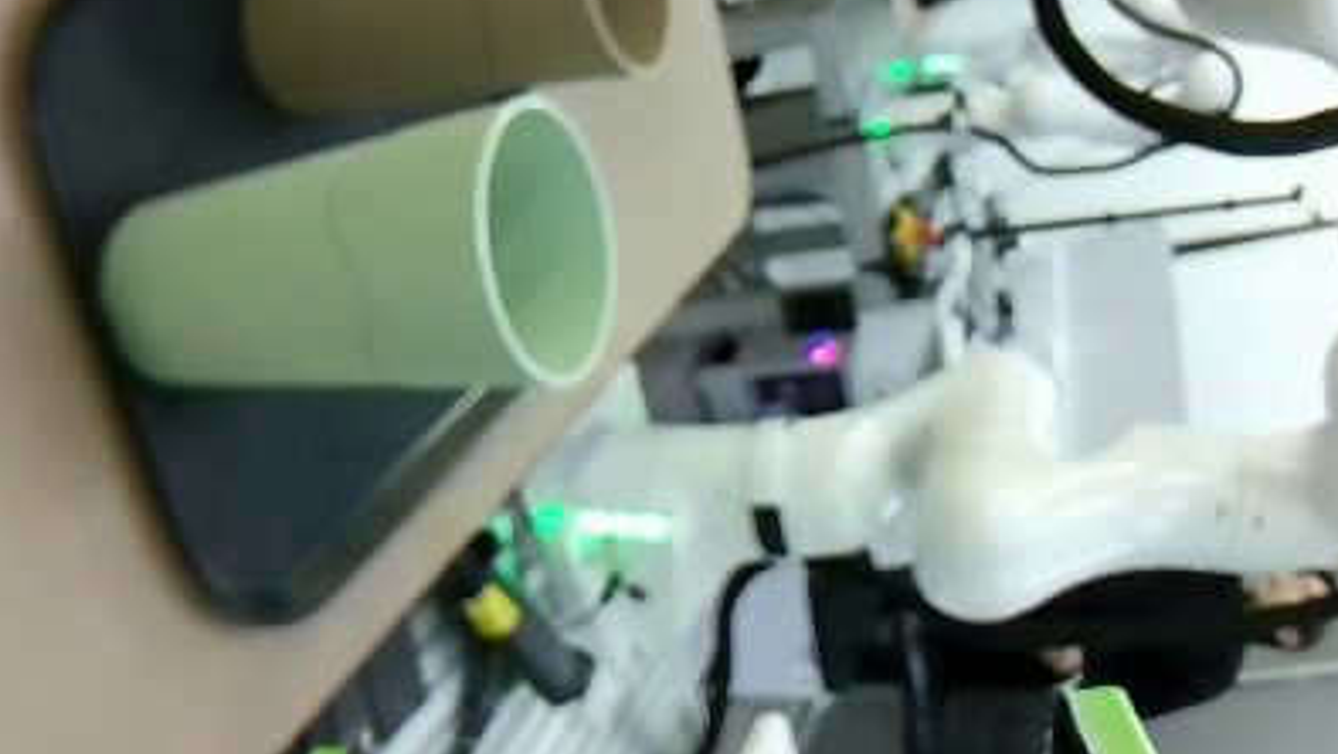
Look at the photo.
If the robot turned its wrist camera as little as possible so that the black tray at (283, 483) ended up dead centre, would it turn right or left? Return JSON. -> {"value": "left"}
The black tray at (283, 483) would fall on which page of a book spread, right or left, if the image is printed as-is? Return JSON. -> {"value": "left"}
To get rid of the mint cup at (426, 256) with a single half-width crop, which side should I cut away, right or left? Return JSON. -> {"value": "left"}
